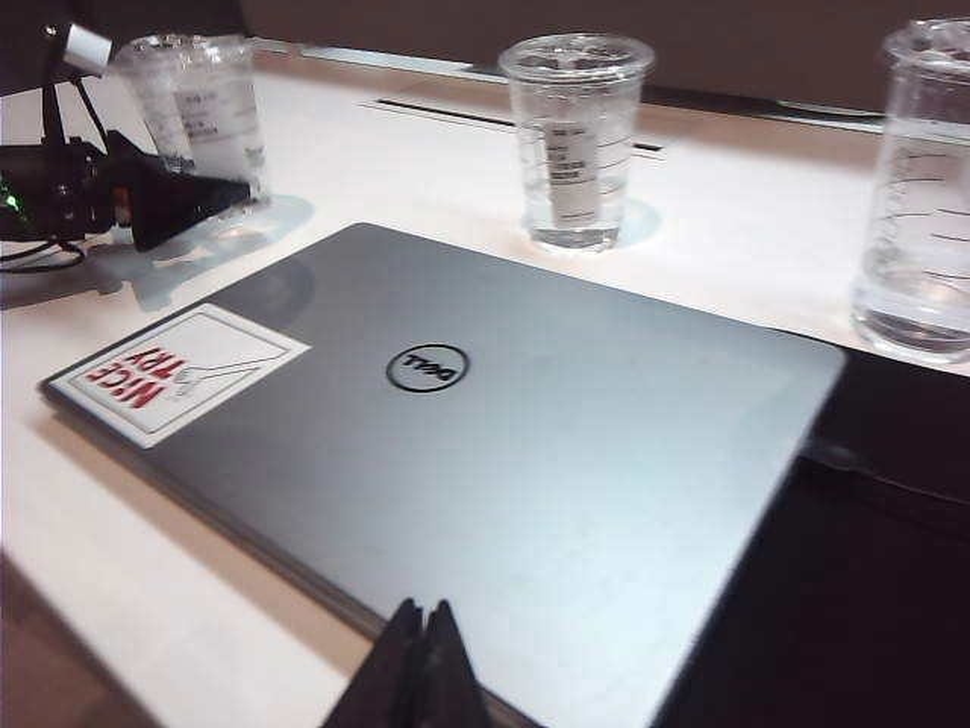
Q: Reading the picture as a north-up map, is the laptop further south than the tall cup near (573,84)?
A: yes
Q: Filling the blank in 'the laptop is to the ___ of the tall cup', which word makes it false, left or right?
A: right
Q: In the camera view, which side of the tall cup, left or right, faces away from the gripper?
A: right
